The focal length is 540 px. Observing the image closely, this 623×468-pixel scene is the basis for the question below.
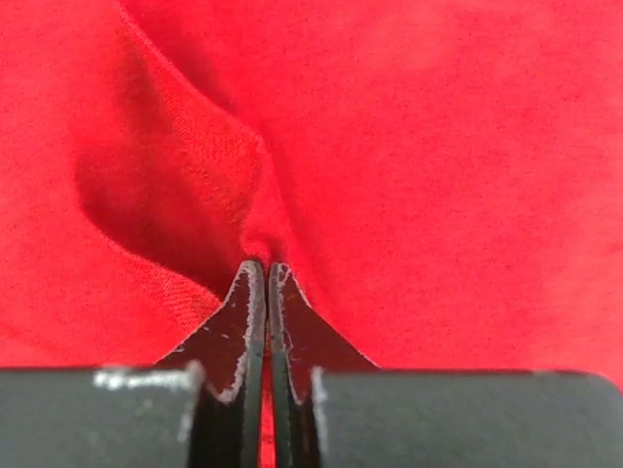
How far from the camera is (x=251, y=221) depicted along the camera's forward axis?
0.158m

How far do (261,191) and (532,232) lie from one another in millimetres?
91

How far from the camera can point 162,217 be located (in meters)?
0.156

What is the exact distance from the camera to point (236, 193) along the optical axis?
0.158 meters

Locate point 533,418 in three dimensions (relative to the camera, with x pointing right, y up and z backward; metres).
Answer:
(0.014, -0.011, -0.034)

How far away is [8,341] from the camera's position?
0.154 m

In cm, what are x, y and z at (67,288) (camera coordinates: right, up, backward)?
(-7.2, -1.6, -15.2)

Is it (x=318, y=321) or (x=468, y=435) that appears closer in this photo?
(x=468, y=435)

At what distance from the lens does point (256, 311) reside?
109 millimetres

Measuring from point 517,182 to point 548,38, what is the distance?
4.9 centimetres

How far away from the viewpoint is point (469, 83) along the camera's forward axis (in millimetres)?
174

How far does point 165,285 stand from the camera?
15.5 cm

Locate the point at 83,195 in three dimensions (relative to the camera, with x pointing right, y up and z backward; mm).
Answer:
(-67, 11, -152)

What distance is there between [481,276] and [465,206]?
2.3 centimetres

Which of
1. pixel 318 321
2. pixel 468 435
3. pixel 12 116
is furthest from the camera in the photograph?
pixel 12 116

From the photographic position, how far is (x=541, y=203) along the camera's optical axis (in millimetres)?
182

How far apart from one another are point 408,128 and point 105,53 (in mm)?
95

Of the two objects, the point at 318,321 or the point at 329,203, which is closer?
the point at 318,321

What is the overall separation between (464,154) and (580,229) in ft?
0.160

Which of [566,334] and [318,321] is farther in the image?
[566,334]

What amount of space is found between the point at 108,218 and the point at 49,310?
0.032 m

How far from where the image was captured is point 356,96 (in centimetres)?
16.7

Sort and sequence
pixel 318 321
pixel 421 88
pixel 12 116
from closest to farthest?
pixel 318 321
pixel 12 116
pixel 421 88
